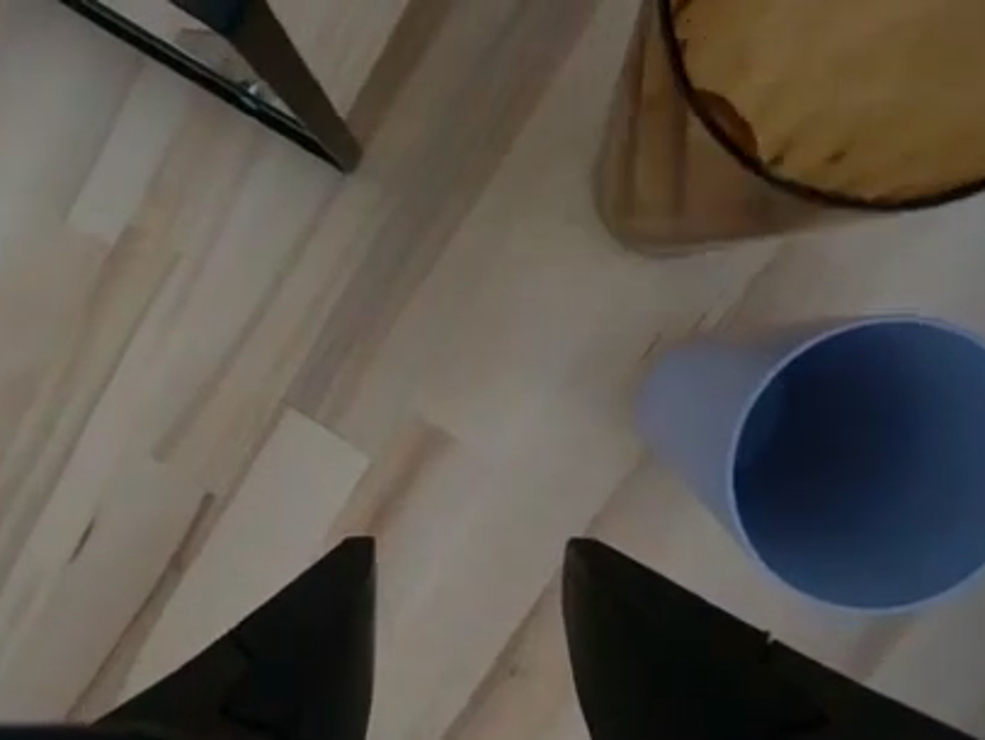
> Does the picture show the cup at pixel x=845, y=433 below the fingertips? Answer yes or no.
no
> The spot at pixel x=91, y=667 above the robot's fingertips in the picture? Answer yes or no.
no
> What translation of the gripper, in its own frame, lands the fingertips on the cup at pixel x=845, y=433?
right 14.6 cm; down 3.5 cm; forward 16.4 cm
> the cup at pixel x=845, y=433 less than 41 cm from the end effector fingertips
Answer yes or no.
yes
